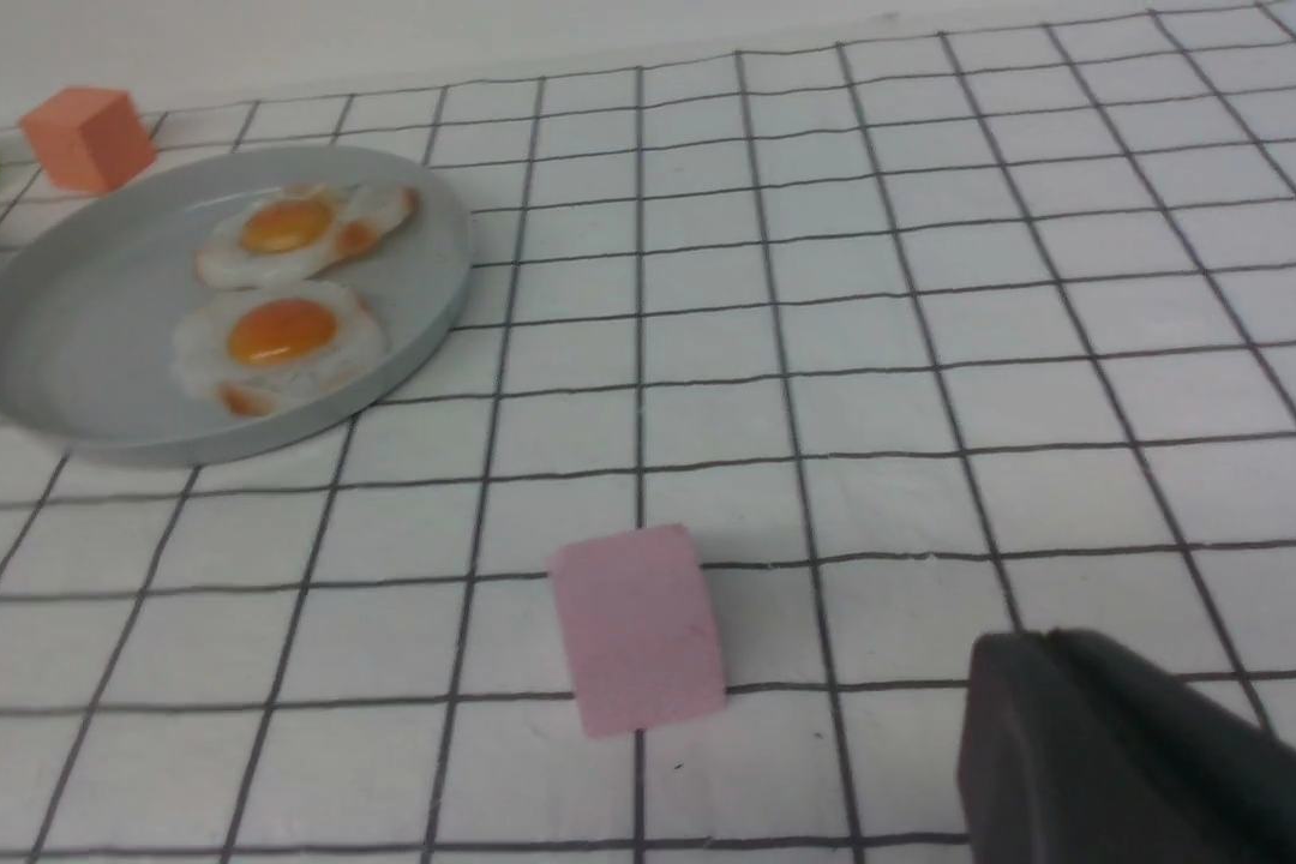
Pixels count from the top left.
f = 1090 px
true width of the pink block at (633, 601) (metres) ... 0.034
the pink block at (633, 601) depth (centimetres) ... 25.2
